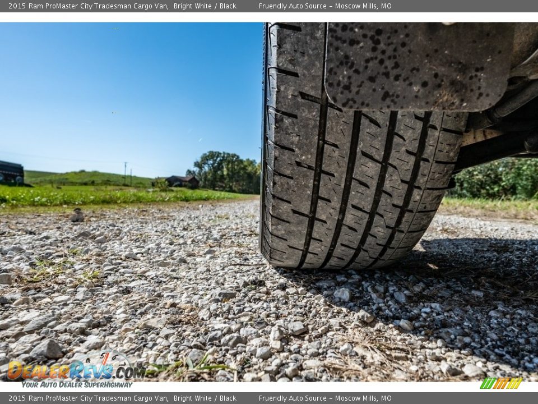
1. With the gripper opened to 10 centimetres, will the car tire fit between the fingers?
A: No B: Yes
A
